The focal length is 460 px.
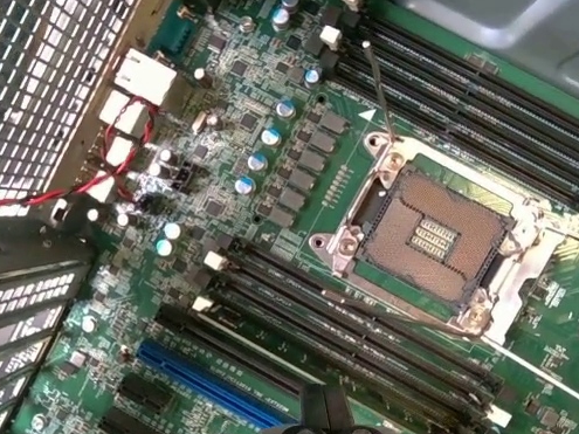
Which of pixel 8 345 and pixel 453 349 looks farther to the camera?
pixel 453 349

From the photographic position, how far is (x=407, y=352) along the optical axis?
0.735 feet

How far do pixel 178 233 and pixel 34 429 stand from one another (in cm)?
13.1

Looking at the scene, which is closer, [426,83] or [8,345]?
[8,345]

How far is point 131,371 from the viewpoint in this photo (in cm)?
23.4

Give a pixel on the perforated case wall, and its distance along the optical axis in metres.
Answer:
[9,71], 0.149 metres

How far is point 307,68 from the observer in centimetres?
22.7

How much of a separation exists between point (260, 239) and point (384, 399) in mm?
96

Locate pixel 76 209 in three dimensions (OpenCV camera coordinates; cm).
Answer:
(-10.4, -0.3, 22.4)

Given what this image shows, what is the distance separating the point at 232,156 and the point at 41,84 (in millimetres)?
90

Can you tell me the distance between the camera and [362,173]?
22.5cm

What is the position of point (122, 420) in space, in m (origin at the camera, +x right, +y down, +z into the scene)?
(-0.084, 0.103, 0.228)

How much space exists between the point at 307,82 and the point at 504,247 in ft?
0.41

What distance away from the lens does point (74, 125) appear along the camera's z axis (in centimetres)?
19.7

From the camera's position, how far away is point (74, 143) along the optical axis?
0.661 feet

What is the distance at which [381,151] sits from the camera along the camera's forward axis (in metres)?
0.22

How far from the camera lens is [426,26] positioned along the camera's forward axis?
0.22 meters
